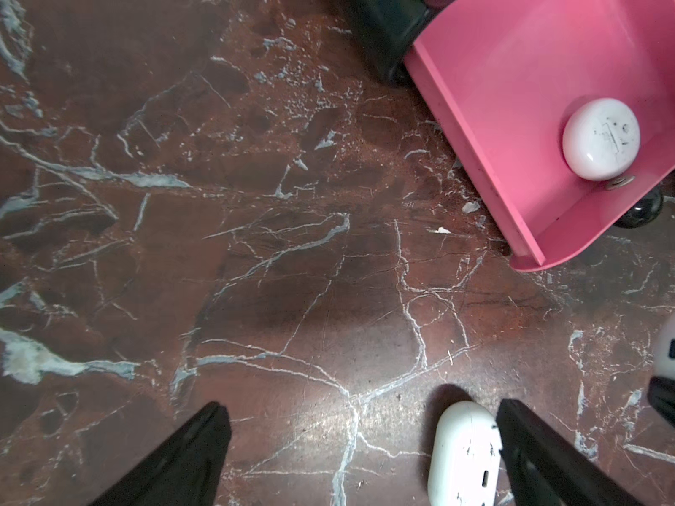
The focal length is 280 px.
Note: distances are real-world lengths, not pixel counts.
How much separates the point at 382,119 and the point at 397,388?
0.543ft

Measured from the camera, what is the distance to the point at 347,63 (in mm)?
189

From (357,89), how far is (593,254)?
20.2cm

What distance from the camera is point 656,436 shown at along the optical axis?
0.615ft

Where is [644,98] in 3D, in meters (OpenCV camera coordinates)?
(0.225, -0.106, 0.186)

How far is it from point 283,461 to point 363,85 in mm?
229

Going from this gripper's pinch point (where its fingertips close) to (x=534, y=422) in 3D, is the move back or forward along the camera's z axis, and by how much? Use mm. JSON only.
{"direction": "back", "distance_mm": 20}

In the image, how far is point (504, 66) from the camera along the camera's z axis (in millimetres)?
179

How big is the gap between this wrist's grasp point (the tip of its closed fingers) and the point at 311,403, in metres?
0.093

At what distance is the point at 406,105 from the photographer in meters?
0.189

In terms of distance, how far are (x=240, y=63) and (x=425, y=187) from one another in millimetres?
140

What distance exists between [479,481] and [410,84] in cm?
23.5

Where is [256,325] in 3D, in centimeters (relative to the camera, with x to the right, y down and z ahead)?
(-4.8, 4.2, 17.8)

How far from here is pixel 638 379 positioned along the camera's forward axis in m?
0.189

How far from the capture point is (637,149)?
0.166m

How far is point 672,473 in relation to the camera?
0.187 meters

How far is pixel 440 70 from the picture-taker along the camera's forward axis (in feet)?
0.577

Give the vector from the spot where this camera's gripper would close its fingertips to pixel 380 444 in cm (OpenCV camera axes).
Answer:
(1.9, 6.4, 8.3)

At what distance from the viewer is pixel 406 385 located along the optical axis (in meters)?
0.181

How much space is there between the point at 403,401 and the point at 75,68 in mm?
272

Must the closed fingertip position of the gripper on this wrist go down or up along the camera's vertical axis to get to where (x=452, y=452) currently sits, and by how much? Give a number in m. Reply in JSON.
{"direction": "down", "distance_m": 0.058}

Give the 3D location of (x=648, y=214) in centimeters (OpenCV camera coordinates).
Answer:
(19.6, -2.2, 16.1)
